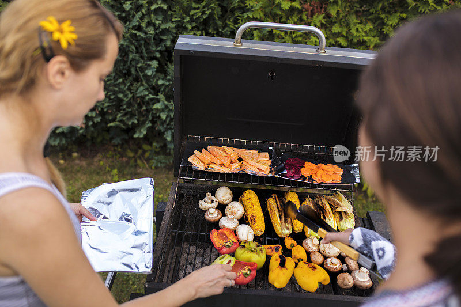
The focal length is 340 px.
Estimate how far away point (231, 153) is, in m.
2.67
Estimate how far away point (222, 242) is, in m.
2.28
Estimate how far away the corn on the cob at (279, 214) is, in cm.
252.7
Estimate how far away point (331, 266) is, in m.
2.25
